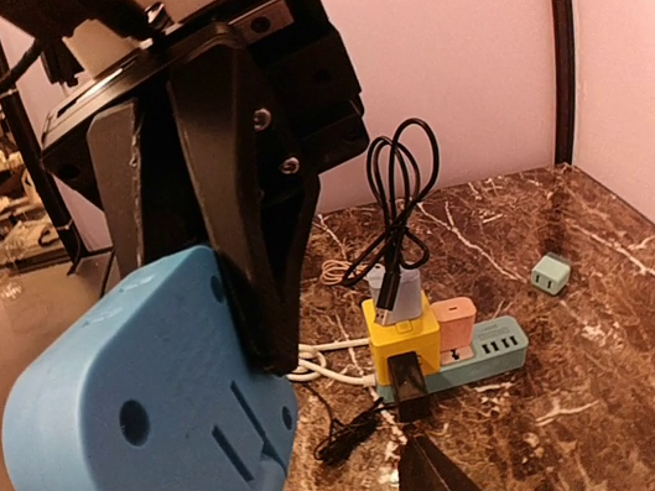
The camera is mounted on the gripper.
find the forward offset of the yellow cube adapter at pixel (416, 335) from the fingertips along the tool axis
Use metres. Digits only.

0.209

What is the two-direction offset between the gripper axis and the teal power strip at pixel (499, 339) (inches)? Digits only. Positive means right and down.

(8.6, 6.2)

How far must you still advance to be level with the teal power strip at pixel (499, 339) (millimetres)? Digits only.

237

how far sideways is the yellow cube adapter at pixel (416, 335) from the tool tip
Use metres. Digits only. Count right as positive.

0.115

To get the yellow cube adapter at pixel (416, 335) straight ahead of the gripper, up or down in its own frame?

down

